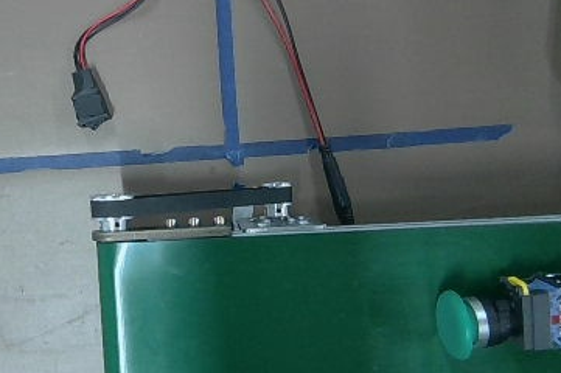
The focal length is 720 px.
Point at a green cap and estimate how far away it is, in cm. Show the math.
Position in the image: (456, 316)
Edge pixels: (454, 293), (461, 359)
Size in the image = √((461 - 454)² + (359 - 293)²) = 66 px
Actual size ≈ 3.8 cm
Depth = focal length · actual size / size in the image = 720 · 3.8 / 66 = 41.5 cm
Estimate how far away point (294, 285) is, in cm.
41.6
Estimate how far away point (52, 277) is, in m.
0.49
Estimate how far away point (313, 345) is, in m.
0.42
